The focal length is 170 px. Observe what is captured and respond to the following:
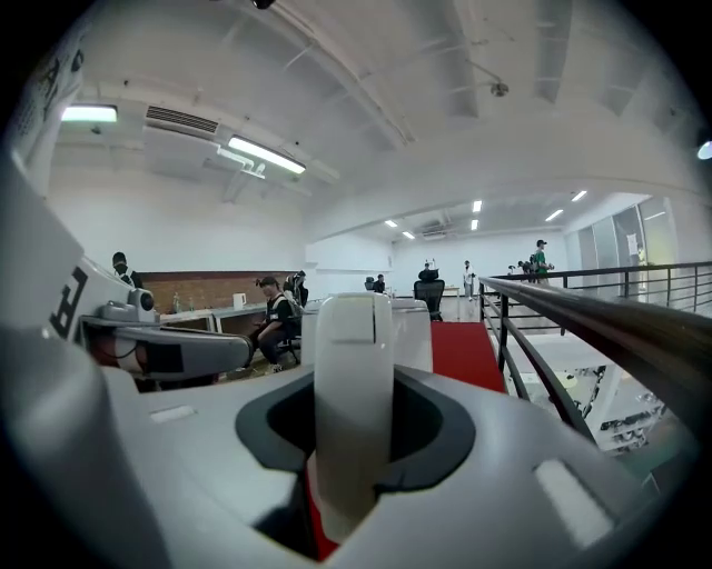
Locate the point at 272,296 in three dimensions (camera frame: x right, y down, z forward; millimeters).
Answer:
(-1107, 192, 2023)

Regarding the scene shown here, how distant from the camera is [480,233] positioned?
174.85 inches

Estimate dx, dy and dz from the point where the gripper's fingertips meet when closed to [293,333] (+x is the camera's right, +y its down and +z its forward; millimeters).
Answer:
(-815, 620, 1900)

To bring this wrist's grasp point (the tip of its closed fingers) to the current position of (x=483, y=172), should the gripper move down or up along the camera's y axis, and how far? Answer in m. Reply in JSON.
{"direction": "up", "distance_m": 1.482}

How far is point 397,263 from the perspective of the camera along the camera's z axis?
5.674 m

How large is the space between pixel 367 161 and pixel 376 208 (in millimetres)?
925

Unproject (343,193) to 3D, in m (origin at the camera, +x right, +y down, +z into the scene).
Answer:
(-0.274, -1.665, 2.965)

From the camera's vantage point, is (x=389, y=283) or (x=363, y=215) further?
(x=389, y=283)

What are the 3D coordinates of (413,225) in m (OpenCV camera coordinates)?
(1.772, -1.798, 5.042)

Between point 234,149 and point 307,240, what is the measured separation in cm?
227.7

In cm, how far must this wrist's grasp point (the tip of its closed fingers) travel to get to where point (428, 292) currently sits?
212.4

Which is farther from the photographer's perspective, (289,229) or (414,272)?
(414,272)

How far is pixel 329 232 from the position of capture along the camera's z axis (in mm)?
3240

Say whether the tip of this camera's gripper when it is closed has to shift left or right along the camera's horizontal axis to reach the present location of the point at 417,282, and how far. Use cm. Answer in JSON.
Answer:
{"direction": "right", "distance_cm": 81.4}

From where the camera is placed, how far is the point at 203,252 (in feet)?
6.895

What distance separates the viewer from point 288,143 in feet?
6.360

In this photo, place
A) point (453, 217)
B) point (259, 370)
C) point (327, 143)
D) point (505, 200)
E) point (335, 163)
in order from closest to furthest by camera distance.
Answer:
point (259, 370) < point (327, 143) < point (335, 163) < point (505, 200) < point (453, 217)

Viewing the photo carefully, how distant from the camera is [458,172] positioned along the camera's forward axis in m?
1.842

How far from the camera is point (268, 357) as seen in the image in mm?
1659

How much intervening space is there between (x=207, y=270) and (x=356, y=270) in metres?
3.900

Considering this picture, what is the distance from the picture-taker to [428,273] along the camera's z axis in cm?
208.9

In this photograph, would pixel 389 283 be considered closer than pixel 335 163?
No

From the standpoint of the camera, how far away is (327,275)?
427.9 cm

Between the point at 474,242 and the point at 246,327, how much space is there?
632.9 cm

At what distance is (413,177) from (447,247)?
356.7 centimetres

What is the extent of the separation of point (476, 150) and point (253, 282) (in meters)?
4.203

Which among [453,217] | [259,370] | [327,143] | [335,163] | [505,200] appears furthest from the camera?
[453,217]
